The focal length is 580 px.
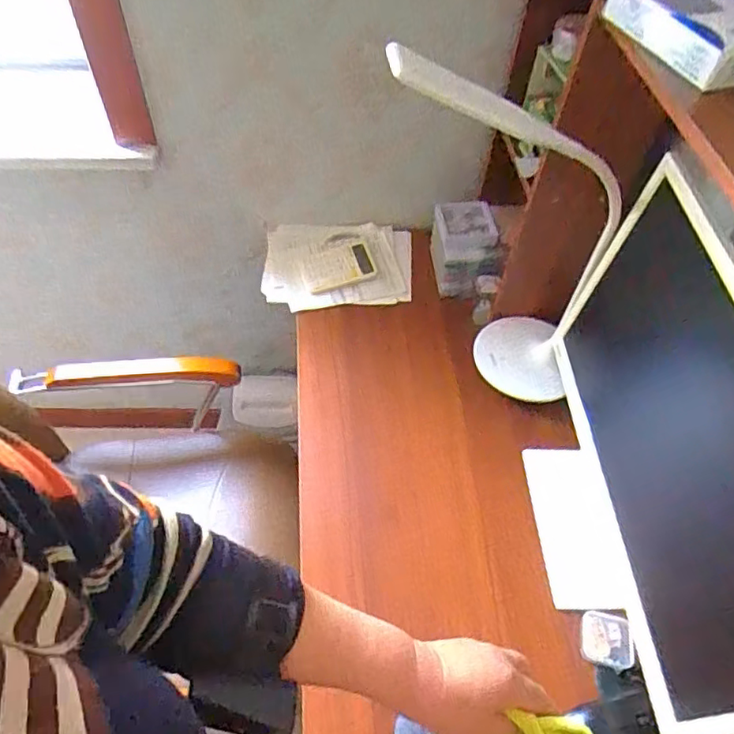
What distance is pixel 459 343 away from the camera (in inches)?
37.91

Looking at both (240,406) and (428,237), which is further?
(240,406)

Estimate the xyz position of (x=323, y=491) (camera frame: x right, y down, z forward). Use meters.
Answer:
(-0.066, 0.185, 0.843)

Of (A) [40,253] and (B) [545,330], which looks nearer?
(B) [545,330]

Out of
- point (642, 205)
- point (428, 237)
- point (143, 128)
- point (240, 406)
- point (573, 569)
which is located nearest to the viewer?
point (642, 205)

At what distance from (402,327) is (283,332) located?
0.496 meters

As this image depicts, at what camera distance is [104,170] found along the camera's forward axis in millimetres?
1015

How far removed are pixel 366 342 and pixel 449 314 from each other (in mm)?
150

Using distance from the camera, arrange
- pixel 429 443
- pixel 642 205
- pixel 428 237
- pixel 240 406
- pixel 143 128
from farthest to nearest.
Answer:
pixel 240 406 > pixel 428 237 > pixel 143 128 > pixel 429 443 > pixel 642 205

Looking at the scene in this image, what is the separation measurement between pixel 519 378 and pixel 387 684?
1.846 feet

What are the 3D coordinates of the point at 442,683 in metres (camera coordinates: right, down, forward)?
(0.056, 0.239, 0.427)

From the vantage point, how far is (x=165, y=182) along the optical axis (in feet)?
3.477

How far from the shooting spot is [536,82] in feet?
2.826

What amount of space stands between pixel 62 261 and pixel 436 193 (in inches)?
30.92

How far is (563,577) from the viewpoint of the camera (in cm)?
72.3

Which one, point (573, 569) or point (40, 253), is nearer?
point (573, 569)

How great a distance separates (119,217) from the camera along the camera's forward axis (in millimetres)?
1119

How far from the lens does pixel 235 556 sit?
0.400 m

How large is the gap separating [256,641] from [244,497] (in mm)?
652

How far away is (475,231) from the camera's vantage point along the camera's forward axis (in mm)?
991

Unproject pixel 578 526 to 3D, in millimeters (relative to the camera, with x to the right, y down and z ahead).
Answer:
(283, 215, 773)

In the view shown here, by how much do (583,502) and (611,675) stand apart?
0.724 ft

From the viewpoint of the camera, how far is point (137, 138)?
0.973 metres
